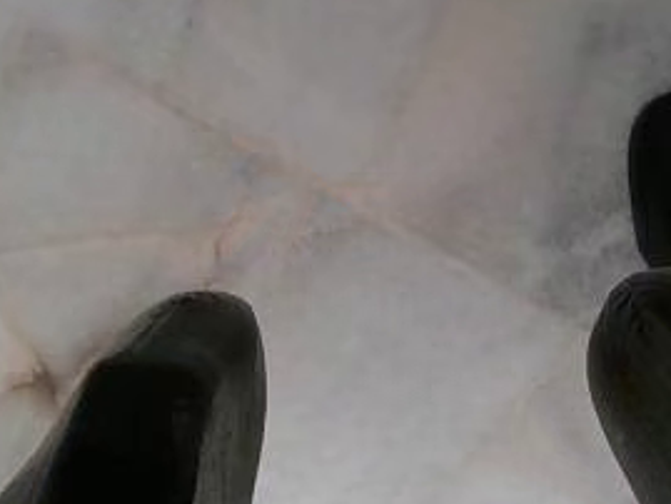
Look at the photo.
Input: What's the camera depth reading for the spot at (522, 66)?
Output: 25.2 inches.
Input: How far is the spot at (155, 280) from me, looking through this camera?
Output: 27.6 inches.
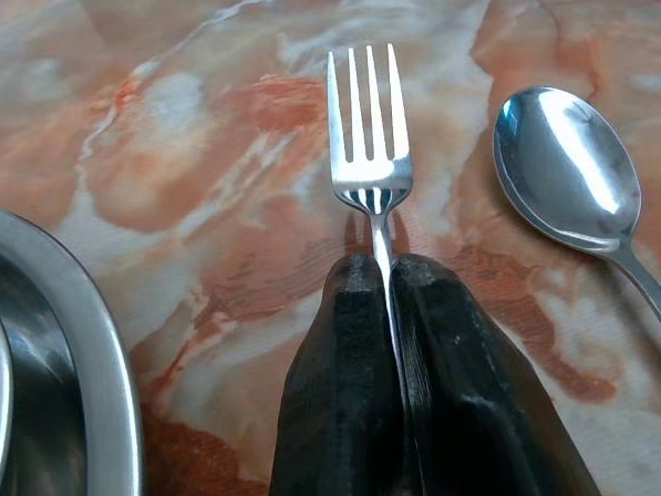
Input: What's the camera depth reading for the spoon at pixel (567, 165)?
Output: 5.0 inches.
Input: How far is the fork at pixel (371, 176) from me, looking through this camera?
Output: 5.1 inches.
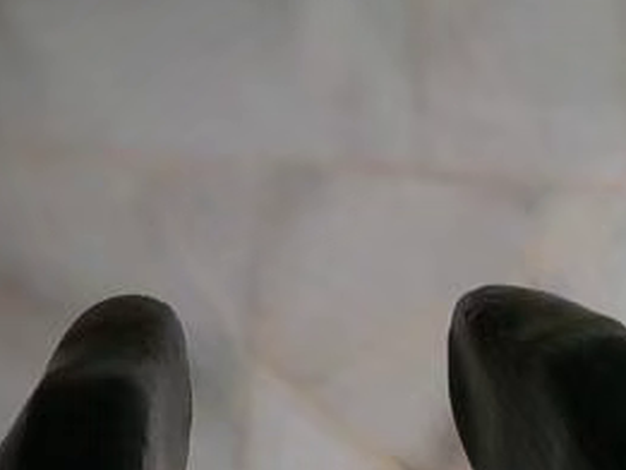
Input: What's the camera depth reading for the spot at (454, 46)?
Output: 29.6 inches.
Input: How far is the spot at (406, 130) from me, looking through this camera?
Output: 28.6 inches.
